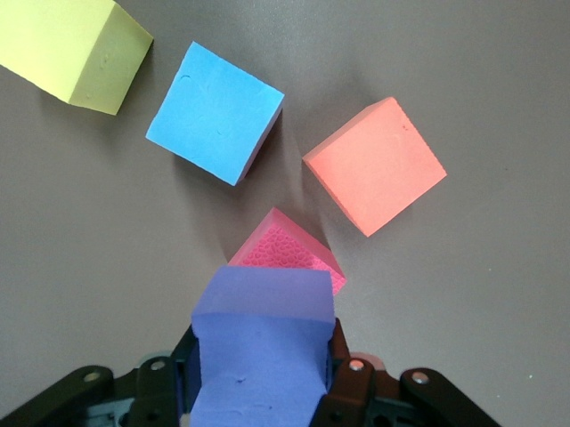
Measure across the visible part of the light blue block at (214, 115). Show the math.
Actual span ≈ 6.0 cm
Edge pixels: (189, 161), (240, 69)
Apparent span = √((240 - 189)² + (161 - 69)²) = 105 px
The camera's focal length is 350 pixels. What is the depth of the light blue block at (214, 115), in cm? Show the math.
Depth = focal length · actual span / apparent span = 350 · 6.0 / 105 = 20.0 cm
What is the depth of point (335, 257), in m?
0.28
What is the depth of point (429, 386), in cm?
10.3
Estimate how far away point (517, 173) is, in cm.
27.0
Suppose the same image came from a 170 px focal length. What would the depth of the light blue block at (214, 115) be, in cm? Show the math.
Depth = focal length · actual span / apparent span = 170 · 6.0 / 105 = 9.7 cm
